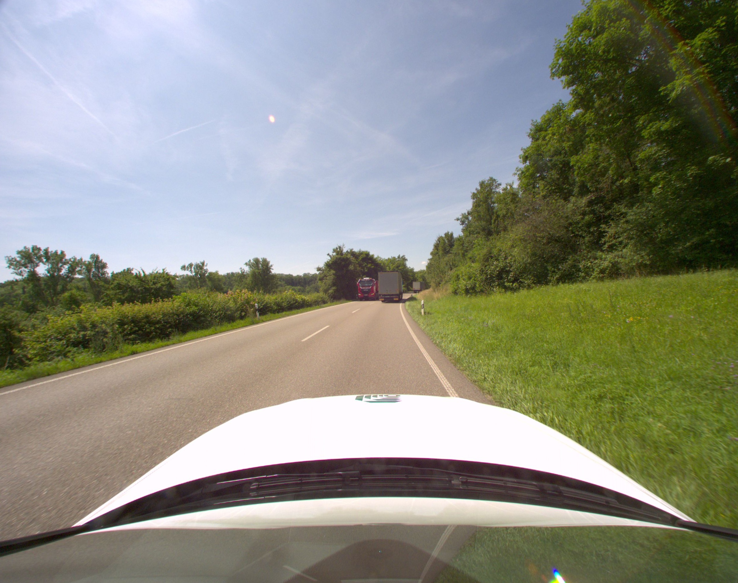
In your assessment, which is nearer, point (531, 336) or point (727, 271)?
point (531, 336)

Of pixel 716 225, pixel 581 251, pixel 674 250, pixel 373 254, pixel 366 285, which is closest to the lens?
pixel 716 225

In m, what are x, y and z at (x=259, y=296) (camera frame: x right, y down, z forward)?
(-8.35, 0.47, 20.11)

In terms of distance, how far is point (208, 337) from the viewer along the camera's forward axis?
9.93m

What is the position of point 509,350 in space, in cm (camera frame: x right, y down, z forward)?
(298, 132, 608)

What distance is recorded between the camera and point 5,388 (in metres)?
4.77

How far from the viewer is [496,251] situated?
2152cm

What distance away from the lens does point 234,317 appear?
16.7m

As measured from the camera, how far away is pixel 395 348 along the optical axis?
7.37 metres

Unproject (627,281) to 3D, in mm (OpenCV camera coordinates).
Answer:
(11772, -374, 12823)

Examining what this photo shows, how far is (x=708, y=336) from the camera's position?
446cm

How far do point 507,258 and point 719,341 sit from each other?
18.2 m

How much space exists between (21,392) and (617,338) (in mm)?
11094

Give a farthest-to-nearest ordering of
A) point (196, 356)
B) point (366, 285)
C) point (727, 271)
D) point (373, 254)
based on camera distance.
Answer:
1. point (373, 254)
2. point (366, 285)
3. point (727, 271)
4. point (196, 356)

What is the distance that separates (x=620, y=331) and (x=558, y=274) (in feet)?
40.7

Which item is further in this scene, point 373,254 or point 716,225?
point 373,254

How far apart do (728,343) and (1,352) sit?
136 feet

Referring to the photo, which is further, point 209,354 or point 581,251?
point 581,251

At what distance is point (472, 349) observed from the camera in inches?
252

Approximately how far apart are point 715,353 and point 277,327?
40.8ft

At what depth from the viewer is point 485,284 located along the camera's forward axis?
2026 cm

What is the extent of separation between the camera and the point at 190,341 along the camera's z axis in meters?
9.23

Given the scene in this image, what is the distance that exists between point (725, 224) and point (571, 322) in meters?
9.30
